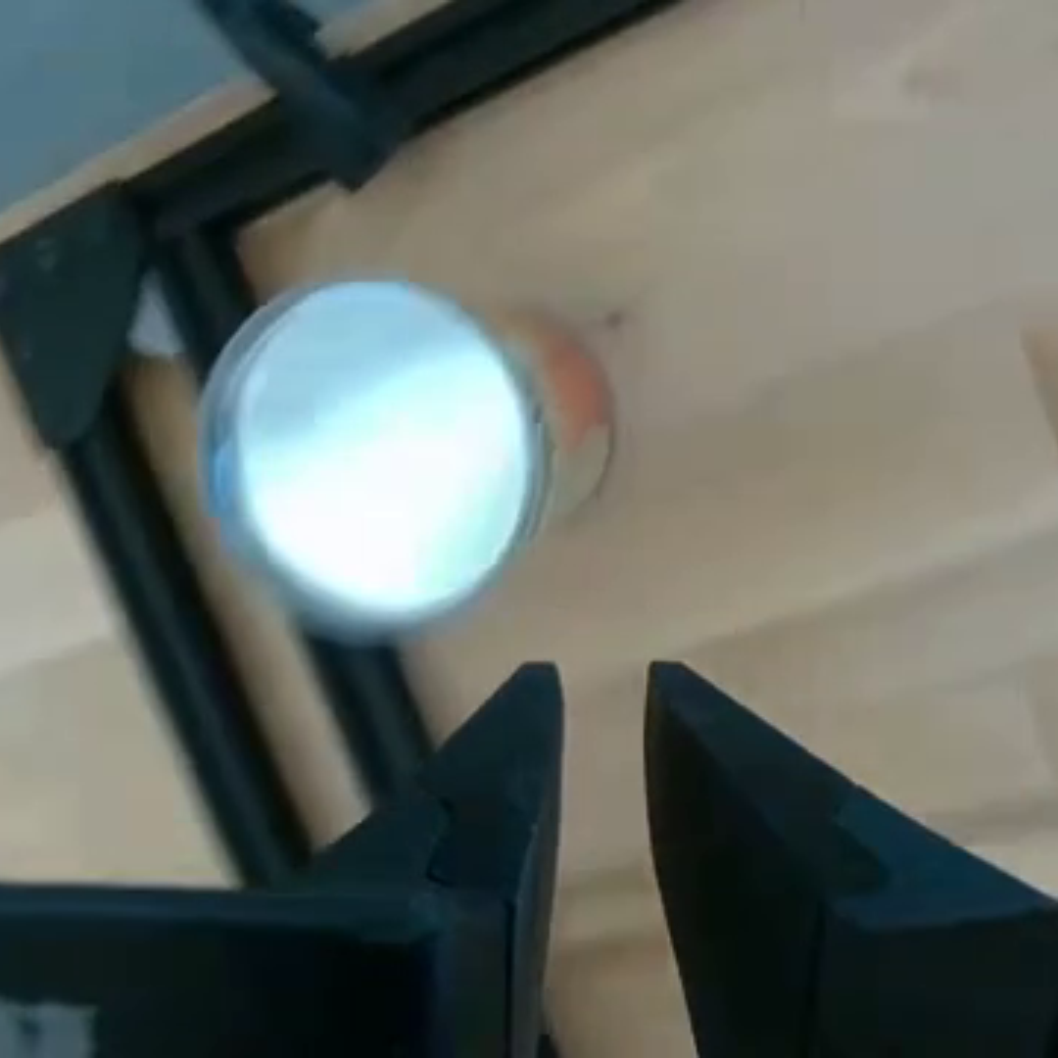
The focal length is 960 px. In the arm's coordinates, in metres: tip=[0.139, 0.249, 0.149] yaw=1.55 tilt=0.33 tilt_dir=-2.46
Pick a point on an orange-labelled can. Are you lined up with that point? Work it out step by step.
Orange-labelled can: pixel (377, 456)
Going straight down, the gripper lands at: (674, 551)
Error right in the picture: about -0.050 m
Error up in the picture: about 0.027 m
Picture right, in the arm's axes = (cos(yaw), sin(yaw)) = (cos(1.55), sin(1.55)) = (0.021, 1.000)
Picture up, in the arm's axes = (-sin(yaw), cos(yaw)) = (-1.000, 0.021)
Move = error right * picture right + error up * picture up = -0.050 * (0.021, 1.000) + 0.027 * (-1.000, 0.021) = (-0.028, -0.049) m
Goal = tip + move = (0.139, 0.249) + (-0.028, -0.049) = (0.111, 0.200) m
Length of the move = sqrt((-0.028)^2 + (-0.049)^2) = 0.056 m
Lined up (within 0.02 m)? 0.056 >= 0.02, so no
